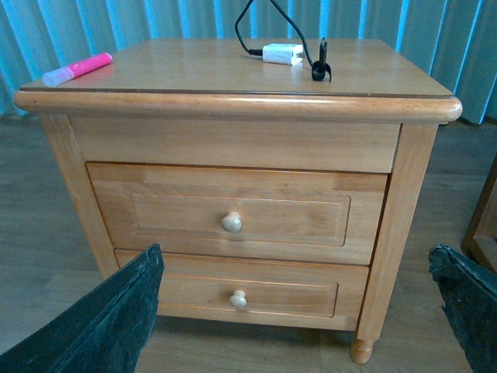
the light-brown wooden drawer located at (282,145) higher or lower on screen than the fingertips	higher
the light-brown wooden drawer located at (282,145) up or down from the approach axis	down
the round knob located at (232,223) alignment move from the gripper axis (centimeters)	left: 5.0 and down: 18.9
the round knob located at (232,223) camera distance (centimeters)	41.8
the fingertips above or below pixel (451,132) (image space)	below
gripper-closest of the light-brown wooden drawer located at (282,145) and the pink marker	light-brown wooden drawer
